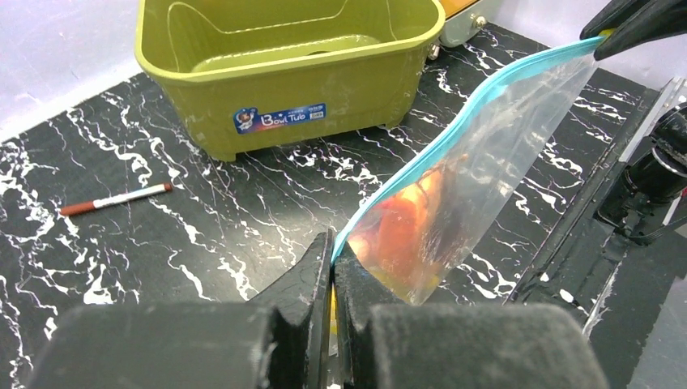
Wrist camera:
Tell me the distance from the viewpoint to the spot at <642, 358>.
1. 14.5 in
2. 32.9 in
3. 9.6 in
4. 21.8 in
1
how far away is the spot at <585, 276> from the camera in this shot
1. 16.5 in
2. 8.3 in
1
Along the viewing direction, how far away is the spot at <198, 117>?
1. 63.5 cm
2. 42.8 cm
2
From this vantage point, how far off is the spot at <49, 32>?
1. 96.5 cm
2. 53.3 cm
2
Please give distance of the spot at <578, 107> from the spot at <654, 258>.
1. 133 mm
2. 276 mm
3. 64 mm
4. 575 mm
2
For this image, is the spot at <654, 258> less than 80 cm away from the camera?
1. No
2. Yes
2
